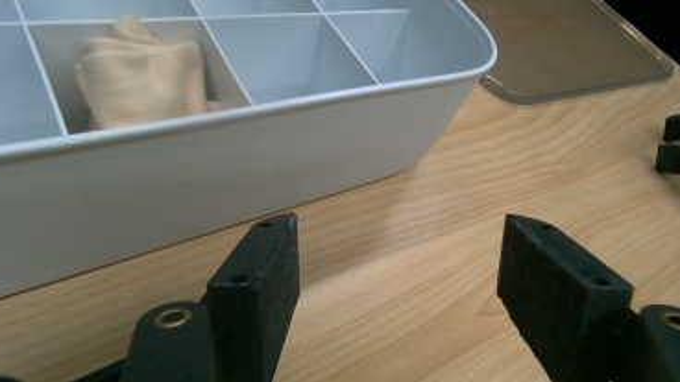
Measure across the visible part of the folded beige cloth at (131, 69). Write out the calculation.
Real size ≈ 4.7 cm
Edge pixels: (75, 79), (201, 58)
Apparent size = √((201 - 75)² + (79 - 58)²) = 128 px
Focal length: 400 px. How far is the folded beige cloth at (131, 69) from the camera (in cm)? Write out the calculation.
Distance = focal length × real size / apparent size = 400 × 4.7 / 128 = 14.7 cm
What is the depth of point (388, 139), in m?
0.186
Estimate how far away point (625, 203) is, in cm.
29.3
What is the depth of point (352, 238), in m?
0.203
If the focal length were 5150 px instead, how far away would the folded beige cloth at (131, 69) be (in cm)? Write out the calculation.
Distance = focal length × real size / apparent size = 5150 × 4.7 / 128 = 189.1 cm
